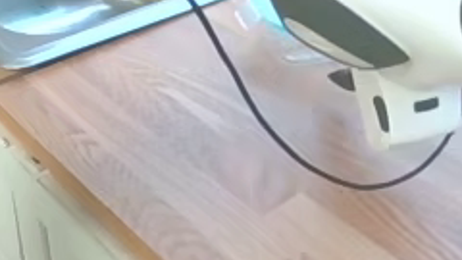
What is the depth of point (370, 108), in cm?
67.6
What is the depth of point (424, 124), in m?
0.603
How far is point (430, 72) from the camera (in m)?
0.512
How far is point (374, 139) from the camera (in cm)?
67.8
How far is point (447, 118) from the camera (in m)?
0.606
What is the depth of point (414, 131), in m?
0.602
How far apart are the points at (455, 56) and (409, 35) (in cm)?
3.1
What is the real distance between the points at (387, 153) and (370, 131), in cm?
5.2
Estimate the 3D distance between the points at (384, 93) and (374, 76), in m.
0.015
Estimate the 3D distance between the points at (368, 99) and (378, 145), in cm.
4.1
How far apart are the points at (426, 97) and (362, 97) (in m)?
0.097
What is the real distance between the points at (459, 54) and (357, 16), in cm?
6.6
